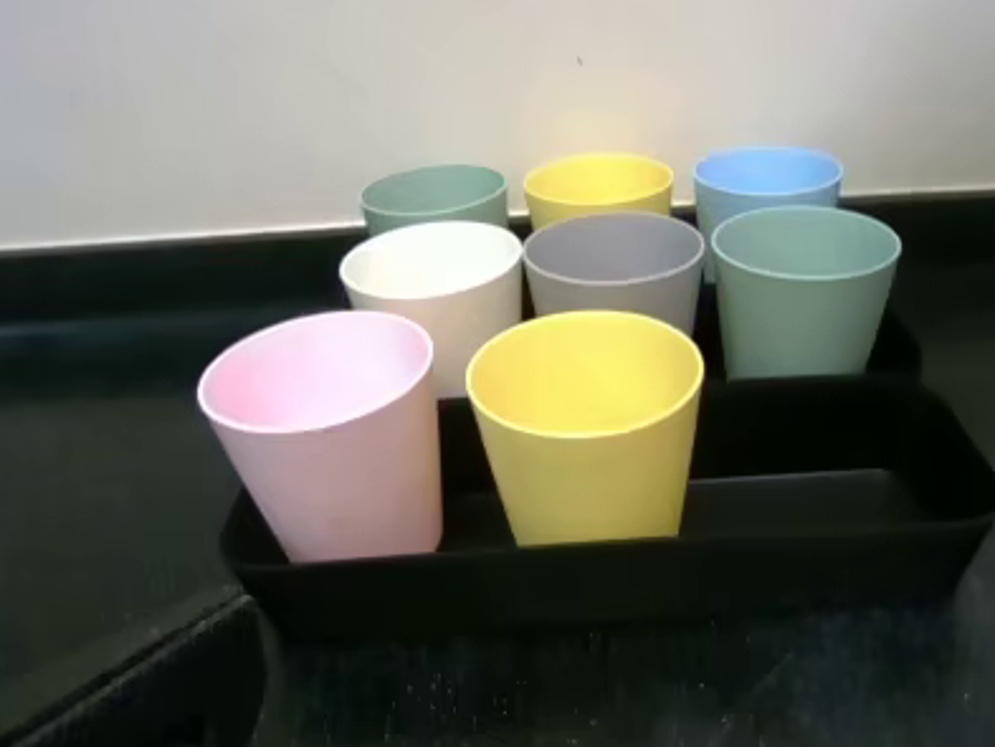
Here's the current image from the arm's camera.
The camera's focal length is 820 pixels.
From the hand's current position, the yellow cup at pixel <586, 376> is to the left.
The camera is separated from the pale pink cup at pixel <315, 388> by 30.2 cm.
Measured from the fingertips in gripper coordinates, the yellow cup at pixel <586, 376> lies 2.2 cm to the left, 5.0 cm down and 19.8 cm forward.
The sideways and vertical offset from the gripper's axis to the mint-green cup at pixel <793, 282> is 5.5 cm to the right and 2.5 cm down.
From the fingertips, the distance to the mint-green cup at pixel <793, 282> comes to 24.2 cm.
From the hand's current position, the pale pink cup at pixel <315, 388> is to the left.
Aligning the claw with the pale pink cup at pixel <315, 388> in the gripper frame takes 12.2 cm to the left and 5.6 cm down.
